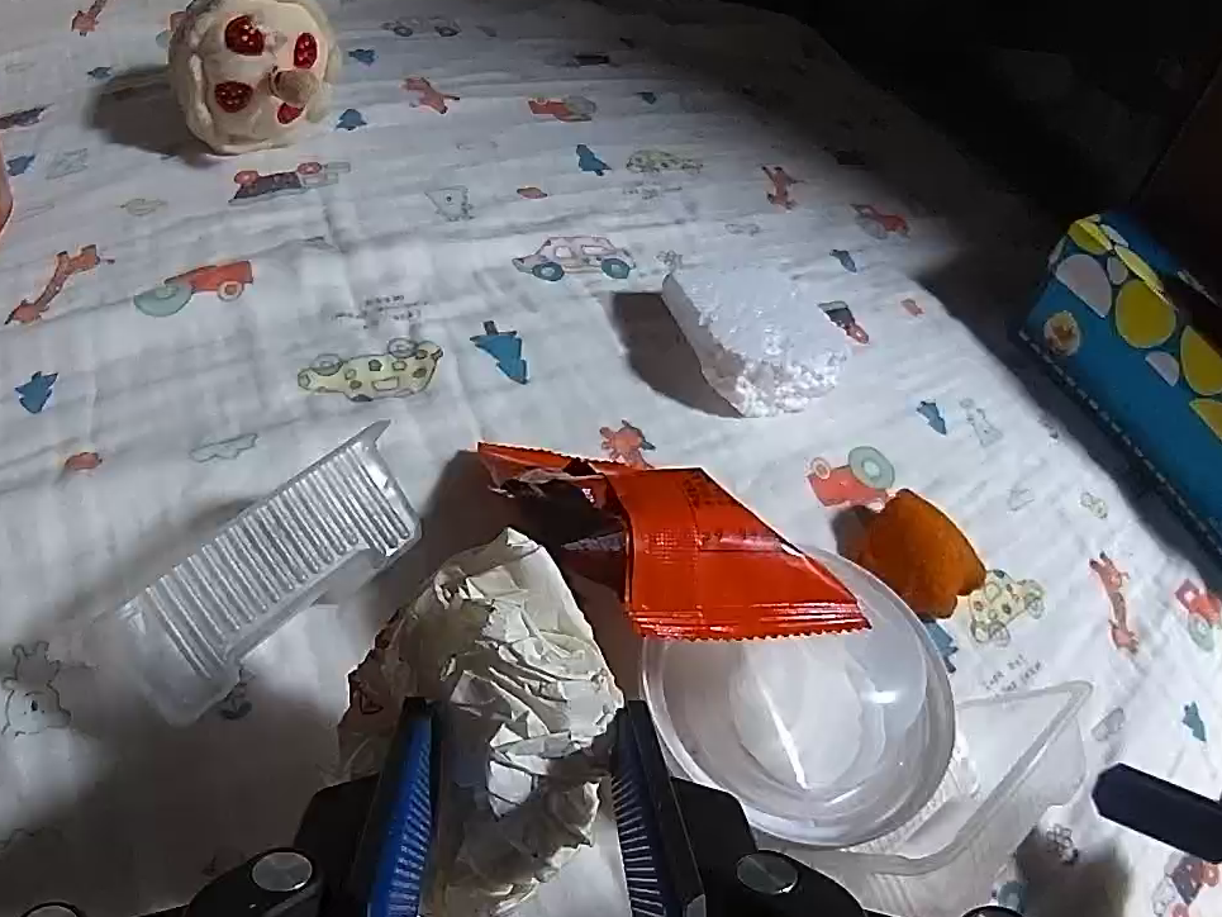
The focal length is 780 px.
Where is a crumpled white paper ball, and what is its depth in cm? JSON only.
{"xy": [507, 697], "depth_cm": 11.3}
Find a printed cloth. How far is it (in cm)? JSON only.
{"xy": [215, 317], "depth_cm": 25.9}
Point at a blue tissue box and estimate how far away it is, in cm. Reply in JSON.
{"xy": [1192, 399], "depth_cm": 27.7}
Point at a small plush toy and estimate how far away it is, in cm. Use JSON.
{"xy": [255, 61], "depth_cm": 28.0}
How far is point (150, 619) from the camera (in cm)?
14.4
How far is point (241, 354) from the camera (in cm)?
25.2
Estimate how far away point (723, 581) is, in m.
0.163
